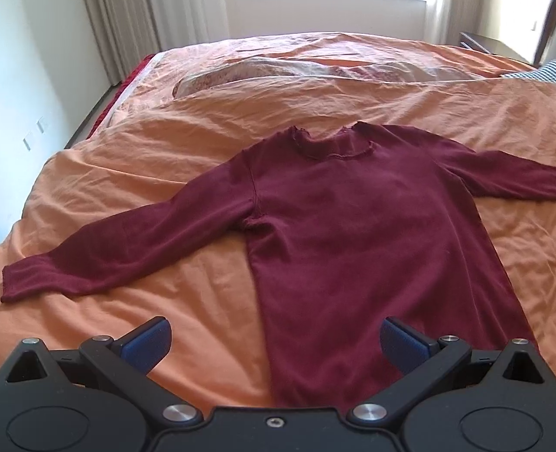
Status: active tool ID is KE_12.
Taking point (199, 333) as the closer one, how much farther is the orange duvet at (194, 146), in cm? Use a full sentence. The camera's distance to the orange duvet at (194, 146) is greater than its distance to point (199, 333) by 22.9 cm.
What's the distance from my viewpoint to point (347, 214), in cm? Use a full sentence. The range from the camera to point (347, 214) is 49.7 cm.
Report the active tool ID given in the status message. The active tool ID is KE_12.
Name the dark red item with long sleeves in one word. Shirt
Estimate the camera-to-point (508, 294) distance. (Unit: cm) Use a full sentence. Point (508, 294) lies at roughly 39.6 cm from the camera.
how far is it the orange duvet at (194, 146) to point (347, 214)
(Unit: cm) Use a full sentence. The direct distance between the orange duvet at (194, 146) and point (347, 214) works out to 32.7 cm.
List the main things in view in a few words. Maroon top, orange bed cover, gripper, curtains, wall
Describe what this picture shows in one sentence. A long-sleeved maroon top is spread out on an orange bed cover, with a black gripper with blue pads in the foreground and curtains in the background.
